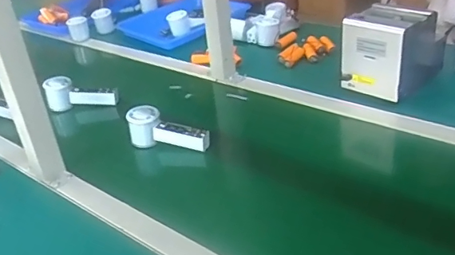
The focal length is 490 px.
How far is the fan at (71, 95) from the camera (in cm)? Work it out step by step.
Edge pixels: (45, 97), (116, 89)
Real size ≈ 15.3 cm
Apparent size = sqrt((116 - 45)^2 + (97 - 89)^2) = 71 px
Distance from the camera = focal length * real size / apparent size = 490 * 15.3 / 71 = 105.6 cm
